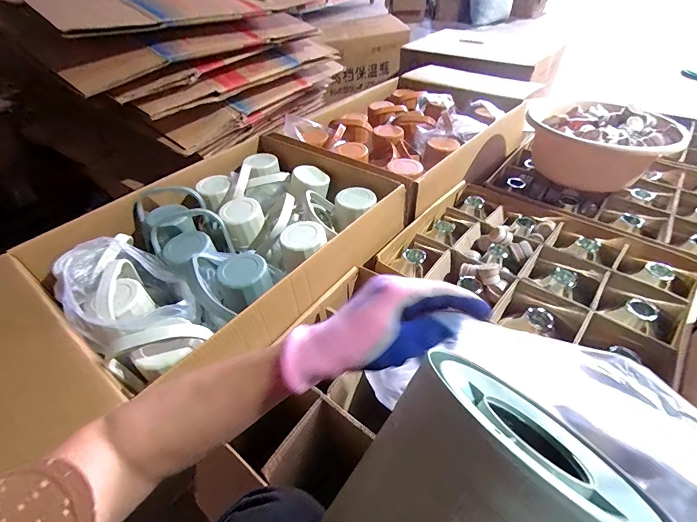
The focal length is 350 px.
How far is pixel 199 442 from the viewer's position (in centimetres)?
29.5

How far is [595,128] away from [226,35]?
112.0cm

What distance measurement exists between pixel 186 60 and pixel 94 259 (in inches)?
25.74

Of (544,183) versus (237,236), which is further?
(544,183)

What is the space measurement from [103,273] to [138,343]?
0.846 ft

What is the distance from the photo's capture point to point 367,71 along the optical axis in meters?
2.405

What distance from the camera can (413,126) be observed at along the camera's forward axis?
1.238 metres

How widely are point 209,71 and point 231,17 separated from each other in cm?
20.7

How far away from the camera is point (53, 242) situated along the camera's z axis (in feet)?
2.806

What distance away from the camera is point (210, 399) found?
298mm

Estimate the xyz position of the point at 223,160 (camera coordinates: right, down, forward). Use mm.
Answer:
(-399, -322, 1112)

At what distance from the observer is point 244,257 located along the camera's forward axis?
74.1 cm

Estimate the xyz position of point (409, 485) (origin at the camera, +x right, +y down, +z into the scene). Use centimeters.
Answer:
(3.5, 12.9, 20.0)

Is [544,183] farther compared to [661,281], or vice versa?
[544,183]

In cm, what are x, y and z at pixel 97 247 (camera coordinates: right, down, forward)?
(-51.1, -2.8, 70.8)

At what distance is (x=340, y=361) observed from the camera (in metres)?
0.271

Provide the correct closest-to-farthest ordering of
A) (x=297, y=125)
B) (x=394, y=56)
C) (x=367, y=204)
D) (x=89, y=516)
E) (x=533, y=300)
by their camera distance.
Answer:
1. (x=89, y=516)
2. (x=533, y=300)
3. (x=367, y=204)
4. (x=297, y=125)
5. (x=394, y=56)

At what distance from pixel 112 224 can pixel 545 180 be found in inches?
49.30

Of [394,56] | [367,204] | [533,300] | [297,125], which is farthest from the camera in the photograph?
[394,56]

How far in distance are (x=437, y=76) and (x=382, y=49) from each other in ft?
2.947

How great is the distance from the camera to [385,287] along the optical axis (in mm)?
283

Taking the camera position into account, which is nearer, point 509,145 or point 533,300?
point 533,300

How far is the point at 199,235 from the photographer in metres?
0.801
